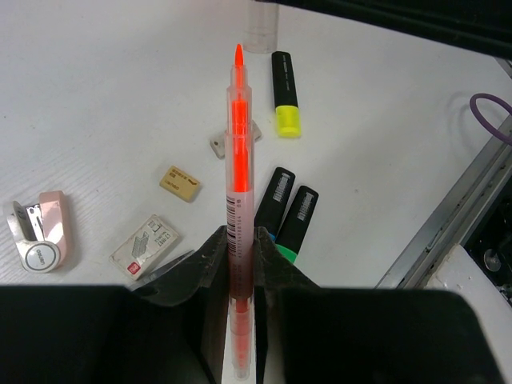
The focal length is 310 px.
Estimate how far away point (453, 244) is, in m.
0.397
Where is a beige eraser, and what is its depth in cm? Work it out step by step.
Pixel: (180, 183)
Edges: (165, 174), (196, 193)
Size in the image = √((196 − 165)² + (193 − 174)²) = 36 px
Real size ≈ 3.5 cm
Depth = focal length × real size / size in the image = 310 × 3.5 / 36 = 30.1 cm
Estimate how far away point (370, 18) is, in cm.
7.2
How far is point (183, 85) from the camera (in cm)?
33.3
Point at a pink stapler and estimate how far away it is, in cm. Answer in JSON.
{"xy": [44, 234], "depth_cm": 24.7}
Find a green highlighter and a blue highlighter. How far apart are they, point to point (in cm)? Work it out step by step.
Green highlighter: at (297, 218), depth ≈ 32.6 cm
Blue highlighter: at (274, 200), depth ≈ 32.3 cm
Difference in the image plane ≈ 3.0 cm
Depth difference = 32.6 − 32.3 = 0.3 cm
Total distance = √(difference in the image plane² + depth difference²) = √(3.0² + 0.3²) = 3.0 cm
